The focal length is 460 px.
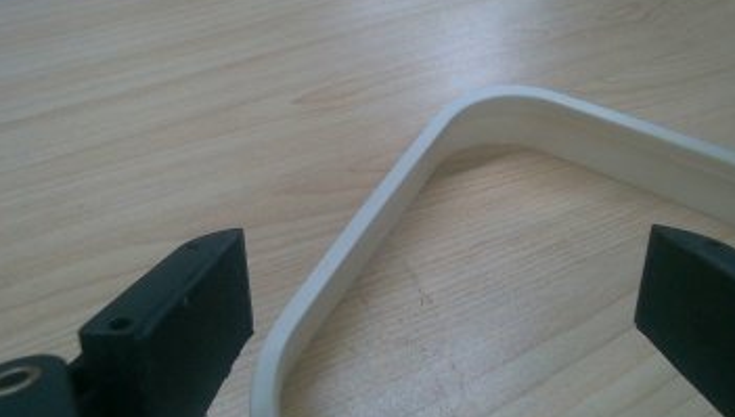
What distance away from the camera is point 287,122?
8.91 inches

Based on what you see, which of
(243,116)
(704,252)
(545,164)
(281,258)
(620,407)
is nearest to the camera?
(704,252)

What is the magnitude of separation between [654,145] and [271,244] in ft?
0.517

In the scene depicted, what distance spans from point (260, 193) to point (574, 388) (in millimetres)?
143

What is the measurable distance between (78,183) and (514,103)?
192 mm

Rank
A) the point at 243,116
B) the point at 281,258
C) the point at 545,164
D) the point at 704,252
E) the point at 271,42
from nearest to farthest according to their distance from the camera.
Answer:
the point at 704,252
the point at 281,258
the point at 545,164
the point at 243,116
the point at 271,42

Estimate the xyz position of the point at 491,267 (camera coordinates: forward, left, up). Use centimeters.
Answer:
(17.4, -4.8, -2.3)

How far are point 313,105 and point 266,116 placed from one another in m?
0.023

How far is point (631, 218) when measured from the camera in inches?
7.26

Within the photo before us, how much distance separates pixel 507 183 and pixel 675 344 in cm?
12.4

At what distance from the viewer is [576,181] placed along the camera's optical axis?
198mm

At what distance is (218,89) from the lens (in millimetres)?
243

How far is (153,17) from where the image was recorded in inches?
11.26

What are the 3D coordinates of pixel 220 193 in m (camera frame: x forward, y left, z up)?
(0.201, 0.063, 0.006)

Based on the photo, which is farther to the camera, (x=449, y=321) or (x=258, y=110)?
(x=258, y=110)

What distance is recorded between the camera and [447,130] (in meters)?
0.179

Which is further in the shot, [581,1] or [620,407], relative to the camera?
[581,1]

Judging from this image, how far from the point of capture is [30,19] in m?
0.287

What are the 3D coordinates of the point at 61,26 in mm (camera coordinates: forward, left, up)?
(282, 180, 108)

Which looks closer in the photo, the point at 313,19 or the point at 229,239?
the point at 229,239

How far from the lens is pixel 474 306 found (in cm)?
16.4

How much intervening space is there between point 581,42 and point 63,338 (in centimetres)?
28.7

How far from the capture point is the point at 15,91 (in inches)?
9.73
